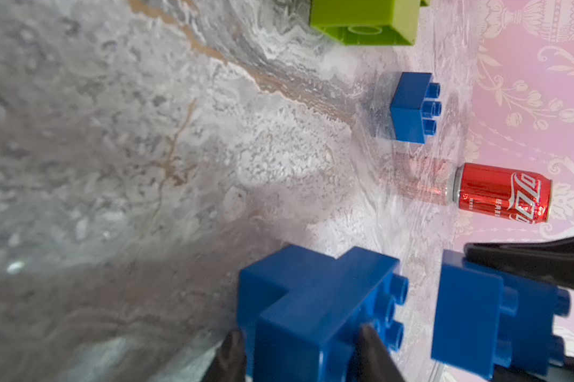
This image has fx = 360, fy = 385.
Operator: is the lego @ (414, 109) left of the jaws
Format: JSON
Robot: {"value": false}
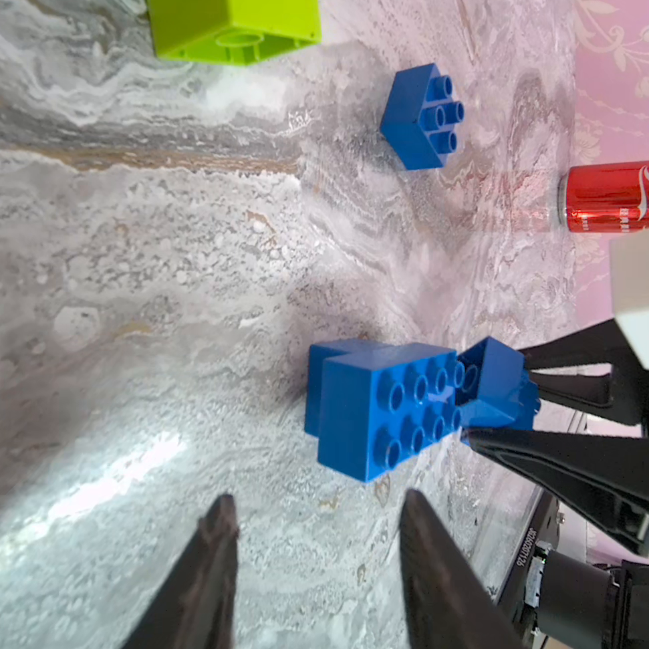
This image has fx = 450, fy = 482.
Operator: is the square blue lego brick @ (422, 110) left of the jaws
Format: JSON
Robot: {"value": false}
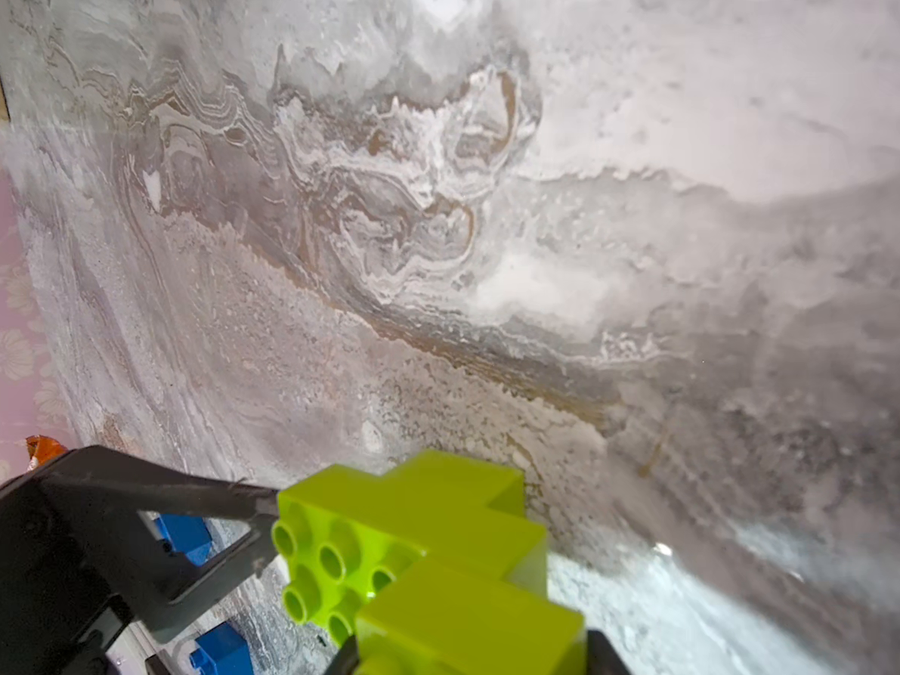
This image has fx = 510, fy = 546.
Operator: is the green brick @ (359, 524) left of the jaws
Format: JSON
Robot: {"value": true}
